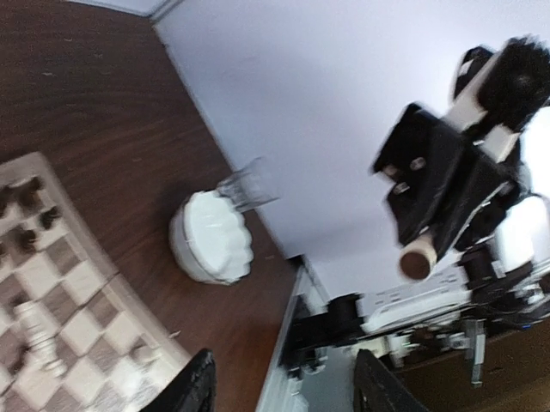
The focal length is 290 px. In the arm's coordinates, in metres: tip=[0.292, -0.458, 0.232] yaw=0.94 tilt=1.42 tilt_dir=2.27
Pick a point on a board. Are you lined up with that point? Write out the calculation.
Board: at (96, 321)
Spot straight below the gripper: (79, 381)
Offset right in the picture ≈ -0.004 m
Offset up in the picture ≈ 0.055 m
Picture right, in the arm's axes = (cos(yaw), sin(yaw)) = (cos(0.94), sin(0.94)) = (0.590, 0.808)
Picture up, in the arm's axes = (-sin(yaw), cos(yaw)) = (-0.808, 0.590)
Move = offset right × picture right + offset up × picture up = -0.004 × (0.590, 0.808) + 0.055 × (-0.808, 0.590) = (-0.047, 0.029) m
New position = tip + move = (0.292, -0.458) + (-0.047, 0.029) = (0.245, -0.429) m
Distance to move = √((-0.047)² + 0.029²) = 0.055 m
Lined up (within 0.02 m)? 0.055 ≥ 0.02, so no
